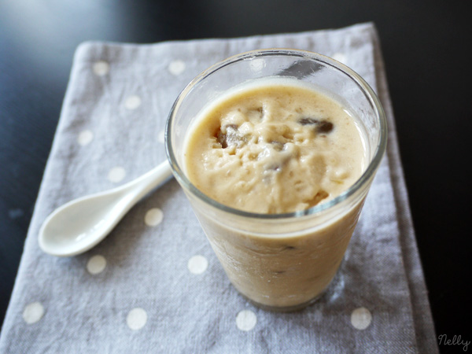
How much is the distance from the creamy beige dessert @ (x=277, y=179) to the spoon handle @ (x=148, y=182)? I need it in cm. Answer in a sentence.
The distance from the creamy beige dessert @ (x=277, y=179) to the spoon handle @ (x=148, y=182) is 10 centimetres.

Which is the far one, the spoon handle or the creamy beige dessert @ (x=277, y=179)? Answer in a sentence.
Checking the spoon handle against the creamy beige dessert @ (x=277, y=179), the farther from the camera turns out to be the spoon handle.

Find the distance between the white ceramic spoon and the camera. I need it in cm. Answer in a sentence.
In camera coordinates, the white ceramic spoon has a depth of 31 centimetres.

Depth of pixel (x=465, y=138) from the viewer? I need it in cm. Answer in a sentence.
From the lens, pixel (x=465, y=138) is about 34 centimetres away.

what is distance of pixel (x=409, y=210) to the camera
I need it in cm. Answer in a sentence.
The distance between the lens and pixel (x=409, y=210) is 31 centimetres.

